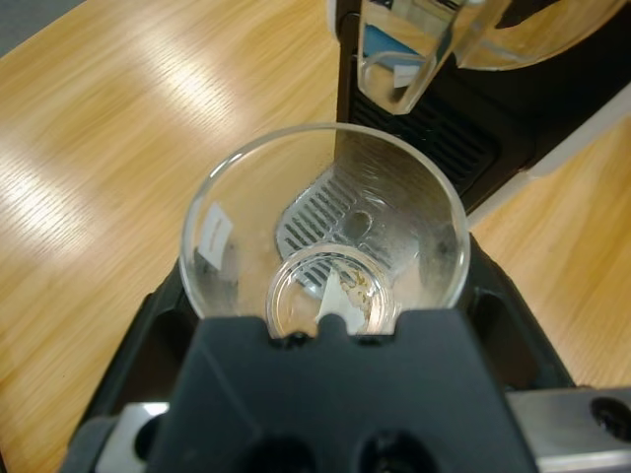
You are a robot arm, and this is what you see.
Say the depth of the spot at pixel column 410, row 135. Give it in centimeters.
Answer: 12.8
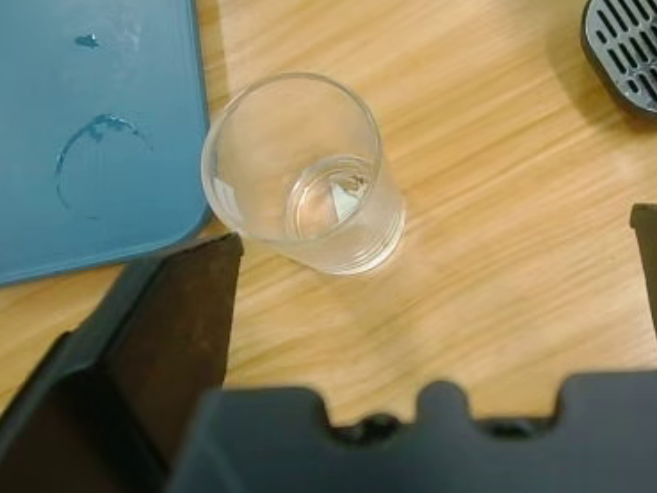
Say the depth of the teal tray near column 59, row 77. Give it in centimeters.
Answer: 36.3
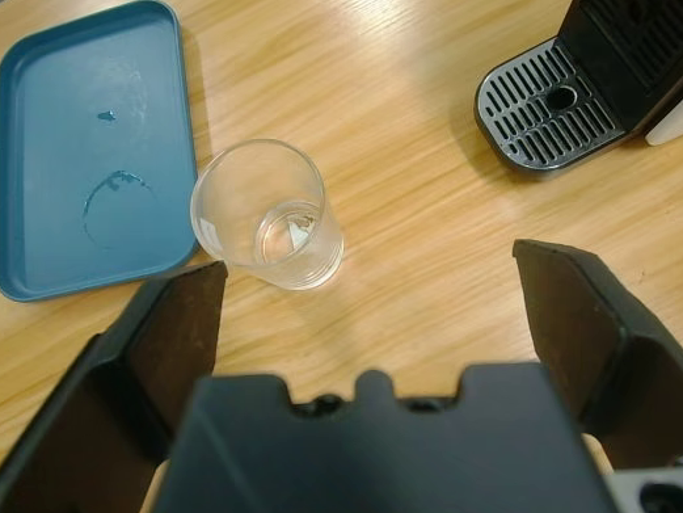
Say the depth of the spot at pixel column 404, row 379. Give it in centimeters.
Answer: 25.1
